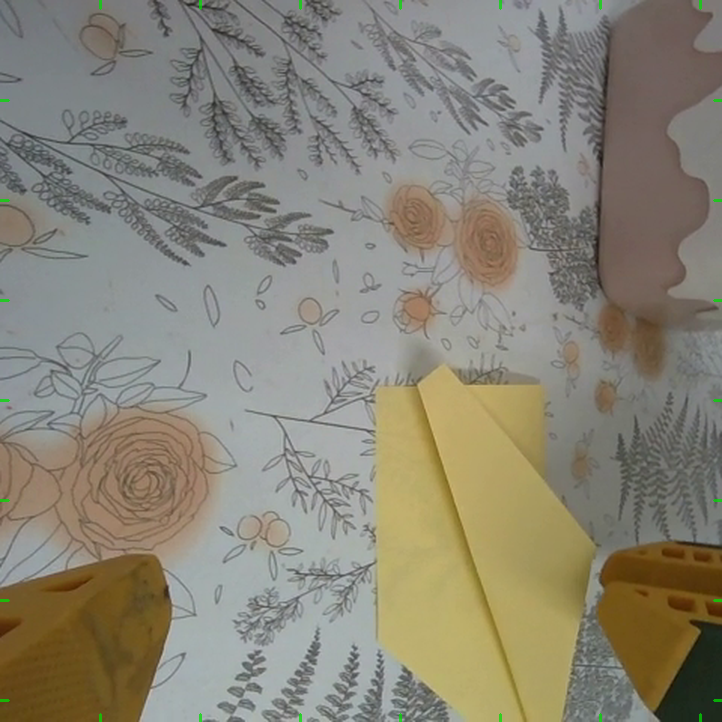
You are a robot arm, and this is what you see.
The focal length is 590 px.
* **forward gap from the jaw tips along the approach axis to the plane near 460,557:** 125 mm
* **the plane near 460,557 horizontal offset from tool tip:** 6 mm to the right
